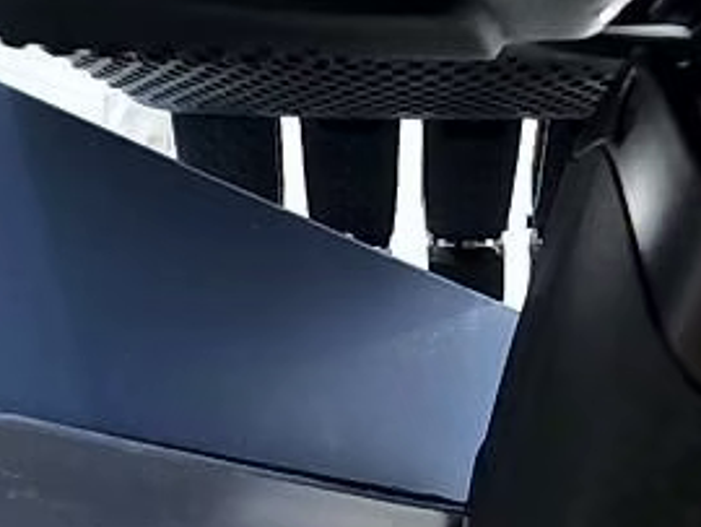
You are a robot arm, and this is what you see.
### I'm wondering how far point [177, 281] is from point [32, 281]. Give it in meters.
Roughly 0.015 metres

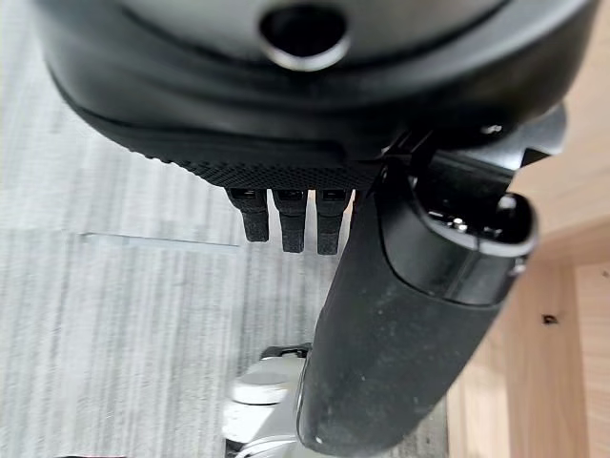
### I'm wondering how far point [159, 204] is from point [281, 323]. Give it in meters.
Roughly 0.359 metres

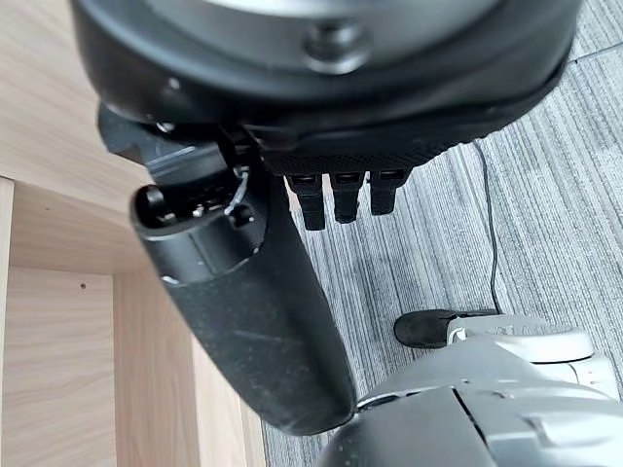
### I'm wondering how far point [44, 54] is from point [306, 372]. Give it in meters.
Roughly 0.310 metres

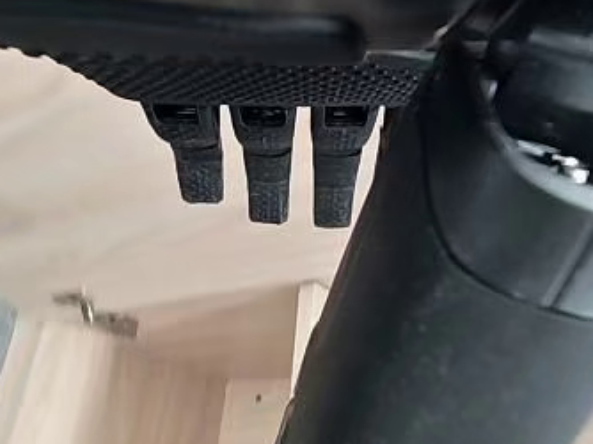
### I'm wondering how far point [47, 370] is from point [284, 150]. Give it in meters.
Roughly 0.566 metres

